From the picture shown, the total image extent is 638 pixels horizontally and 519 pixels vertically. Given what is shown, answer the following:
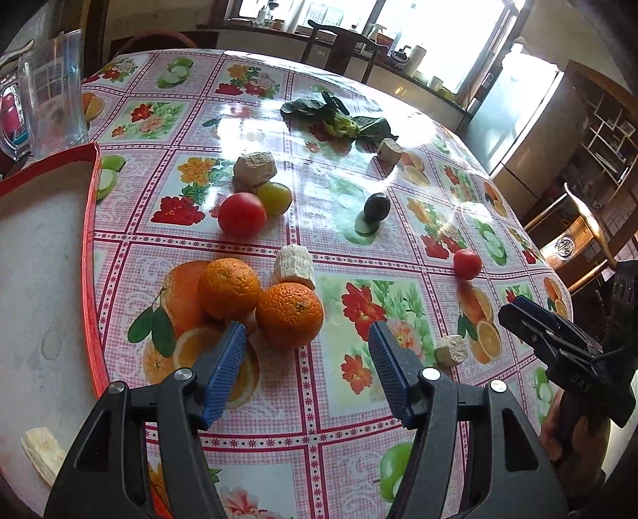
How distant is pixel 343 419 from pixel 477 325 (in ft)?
0.552

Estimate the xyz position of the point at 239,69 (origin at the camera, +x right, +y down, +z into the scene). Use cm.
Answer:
(-10.8, -31.2, 29.7)

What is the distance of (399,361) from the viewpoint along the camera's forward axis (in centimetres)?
8.1

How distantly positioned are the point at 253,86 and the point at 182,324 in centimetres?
34.9

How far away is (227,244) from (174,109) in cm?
23.1

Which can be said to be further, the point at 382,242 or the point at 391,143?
the point at 391,143

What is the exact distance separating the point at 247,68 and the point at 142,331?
1.328ft

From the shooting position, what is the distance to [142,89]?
0.231 m

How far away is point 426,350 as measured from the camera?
0.162m

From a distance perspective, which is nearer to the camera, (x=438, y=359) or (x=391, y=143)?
(x=438, y=359)

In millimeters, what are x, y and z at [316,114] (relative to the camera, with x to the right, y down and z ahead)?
(14, -201, 294)

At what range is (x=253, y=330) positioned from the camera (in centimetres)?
13.6

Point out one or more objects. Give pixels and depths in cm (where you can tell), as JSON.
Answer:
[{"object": "clear jug", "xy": [52, 92]}, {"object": "red tomato", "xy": [241, 212], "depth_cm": 15.2}, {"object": "red tray", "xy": [89, 224]}, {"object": "yellow-green fruit", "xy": [274, 197], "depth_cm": 17.8}, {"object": "dark plum", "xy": [376, 207], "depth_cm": 21.4}]

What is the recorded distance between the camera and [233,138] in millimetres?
239

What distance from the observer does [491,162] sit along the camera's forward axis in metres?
1.086

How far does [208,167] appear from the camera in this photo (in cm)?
20.3

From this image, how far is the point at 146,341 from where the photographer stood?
111mm
